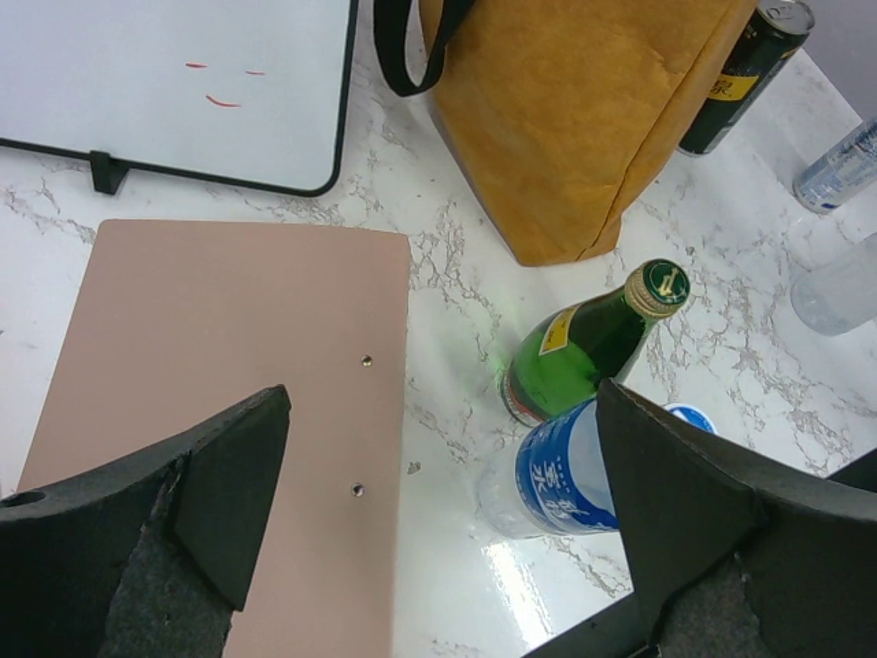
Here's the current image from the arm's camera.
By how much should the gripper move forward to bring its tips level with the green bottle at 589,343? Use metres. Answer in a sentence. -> The fingertips would come level with the green bottle at 589,343 after a forward move of 0.105 metres.
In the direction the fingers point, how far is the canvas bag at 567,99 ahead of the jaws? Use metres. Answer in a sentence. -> The along-axis distance from the fingertips to the canvas bag at 567,99 works out to 0.253 metres.
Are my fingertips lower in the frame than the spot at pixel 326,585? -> No.
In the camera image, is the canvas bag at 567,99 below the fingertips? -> No.
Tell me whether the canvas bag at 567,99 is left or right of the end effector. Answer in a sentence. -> In this image, the canvas bag at 567,99 sits on the gripper's right.
